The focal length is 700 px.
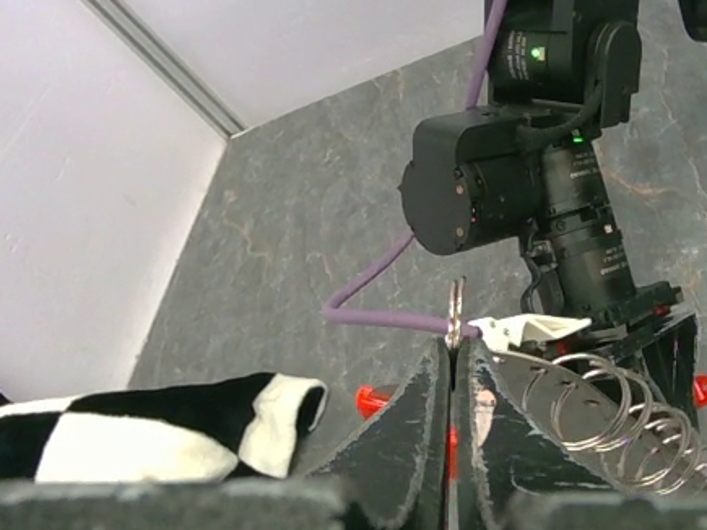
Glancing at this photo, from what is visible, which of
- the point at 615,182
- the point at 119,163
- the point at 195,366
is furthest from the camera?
the point at 119,163

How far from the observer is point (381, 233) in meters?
0.76

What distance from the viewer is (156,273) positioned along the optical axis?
994 mm

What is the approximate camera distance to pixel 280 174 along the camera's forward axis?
966mm

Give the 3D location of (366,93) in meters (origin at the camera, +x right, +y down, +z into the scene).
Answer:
(0.021, -0.232, 0.959)

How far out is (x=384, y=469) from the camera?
83 mm

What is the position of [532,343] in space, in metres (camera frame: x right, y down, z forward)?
(0.091, 0.040, 0.346)

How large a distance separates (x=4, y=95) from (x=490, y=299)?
63.1 centimetres

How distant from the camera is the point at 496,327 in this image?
0.35 m

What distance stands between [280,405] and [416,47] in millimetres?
546

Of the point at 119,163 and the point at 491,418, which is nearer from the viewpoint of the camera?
the point at 491,418

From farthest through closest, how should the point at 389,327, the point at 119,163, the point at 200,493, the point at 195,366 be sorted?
the point at 119,163
the point at 195,366
the point at 389,327
the point at 200,493

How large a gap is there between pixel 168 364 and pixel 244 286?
0.12 m

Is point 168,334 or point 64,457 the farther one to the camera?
point 168,334

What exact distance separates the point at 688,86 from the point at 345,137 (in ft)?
1.46

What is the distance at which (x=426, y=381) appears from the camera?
4.58 inches

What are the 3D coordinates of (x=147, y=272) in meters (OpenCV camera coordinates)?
(-0.267, 0.010, 0.982)

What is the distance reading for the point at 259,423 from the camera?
0.65 m

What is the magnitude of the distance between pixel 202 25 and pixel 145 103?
13.6 cm

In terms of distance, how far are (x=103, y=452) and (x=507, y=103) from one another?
40.5 cm

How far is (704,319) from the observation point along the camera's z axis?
478mm

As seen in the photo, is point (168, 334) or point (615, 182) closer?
point (615, 182)

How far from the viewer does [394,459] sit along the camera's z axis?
0.281 ft
